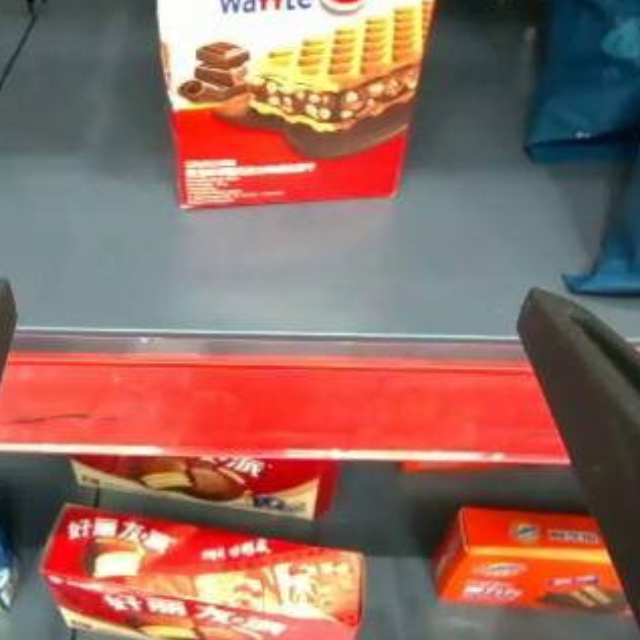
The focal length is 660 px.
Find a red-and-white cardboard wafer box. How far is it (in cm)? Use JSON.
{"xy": [253, 598], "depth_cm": 49.0}
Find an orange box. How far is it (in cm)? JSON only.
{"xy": [521, 558], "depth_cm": 52.4}
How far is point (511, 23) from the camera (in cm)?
42.4
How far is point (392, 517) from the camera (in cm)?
63.6
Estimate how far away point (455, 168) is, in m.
0.318
